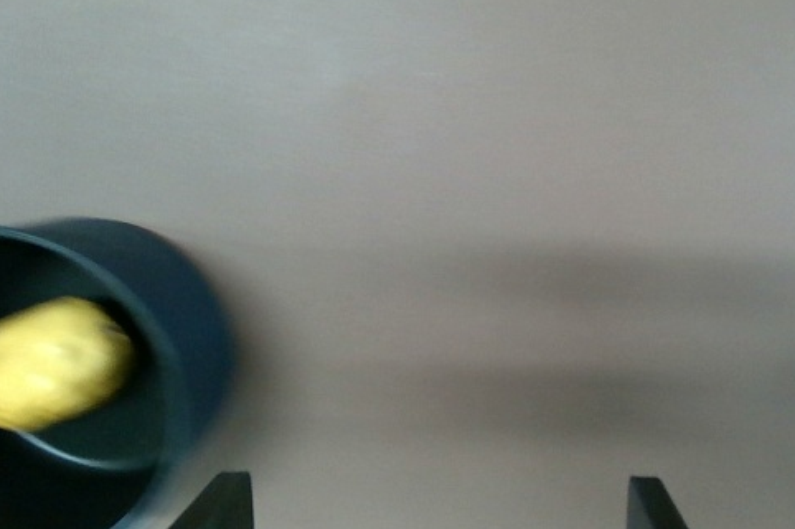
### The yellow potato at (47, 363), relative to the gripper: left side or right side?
The side of the gripper that the yellow potato at (47, 363) is on is the left.

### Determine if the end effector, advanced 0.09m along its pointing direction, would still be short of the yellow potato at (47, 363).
yes

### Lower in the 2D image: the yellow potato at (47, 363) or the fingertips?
The fingertips are lower in the 2D image.

